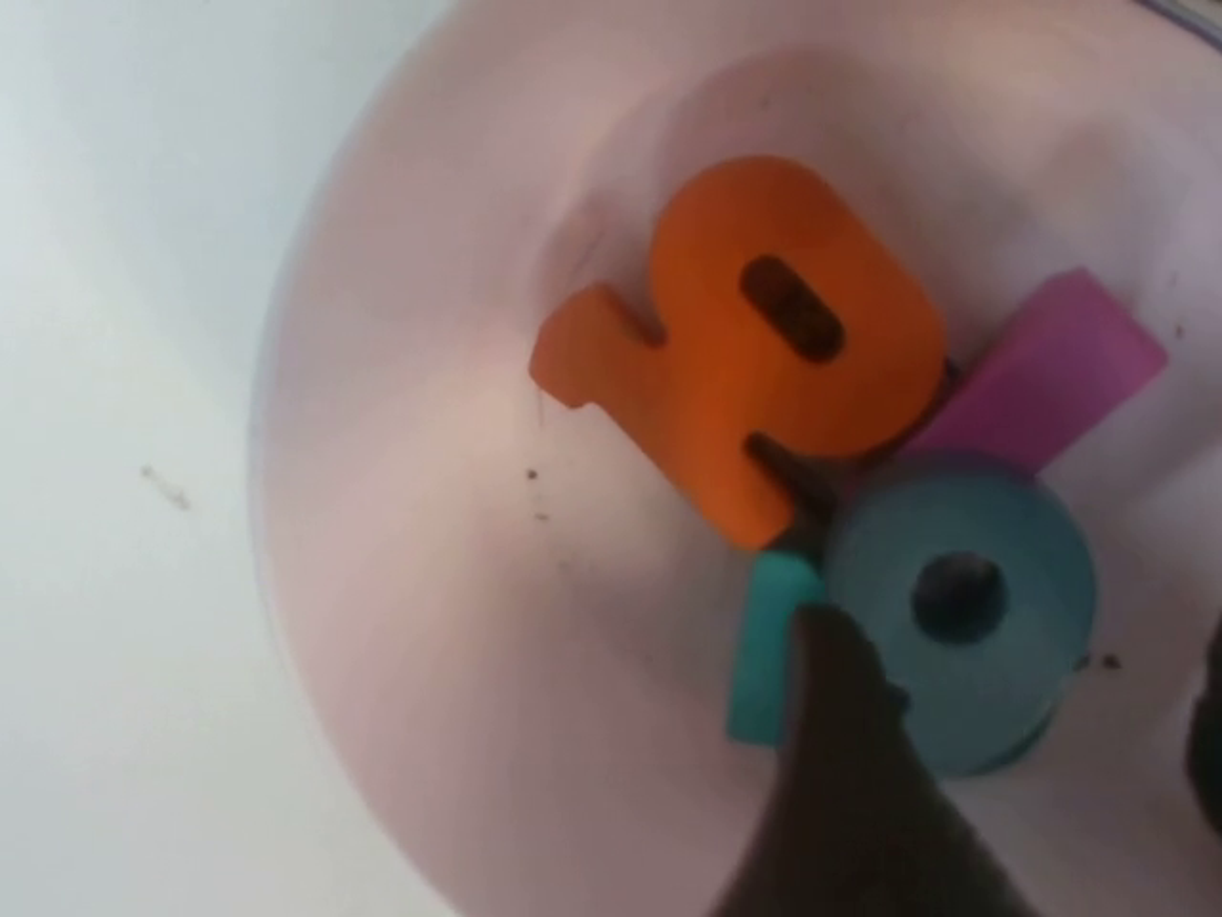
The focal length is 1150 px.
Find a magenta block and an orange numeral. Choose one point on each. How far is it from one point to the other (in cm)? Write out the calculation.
Magenta block: pixel (1051, 373), depth ≈ 12.5 cm
Orange numeral: pixel (745, 342), depth ≈ 13.0 cm
Offset across the image ≈ 3.2 cm
Depth offset = 13.0 − 12.5 = 0.5 cm
Distance = √(offset across the image² + depth offset²) = √(3.2² + 0.5²) = 3.2 cm
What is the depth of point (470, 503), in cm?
14.5
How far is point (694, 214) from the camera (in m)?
0.128
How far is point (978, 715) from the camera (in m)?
0.130
